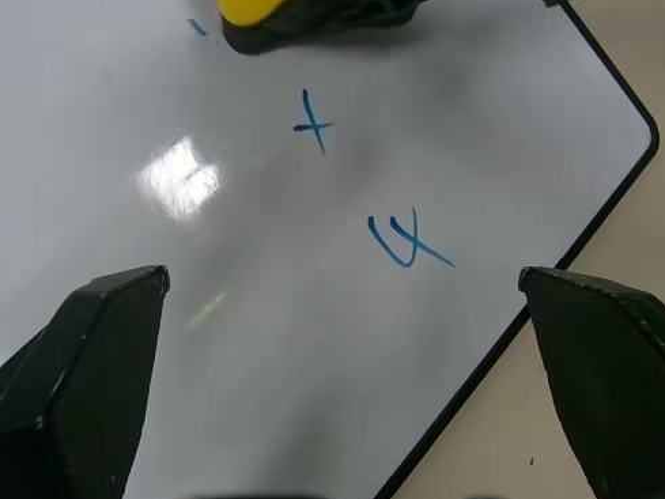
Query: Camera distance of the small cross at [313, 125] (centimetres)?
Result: approximately 18.8 cm
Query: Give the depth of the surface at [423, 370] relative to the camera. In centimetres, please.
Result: approximately 18.5 cm
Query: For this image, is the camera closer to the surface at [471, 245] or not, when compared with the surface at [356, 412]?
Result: no
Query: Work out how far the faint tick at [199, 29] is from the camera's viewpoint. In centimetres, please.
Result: approximately 18.1 cm
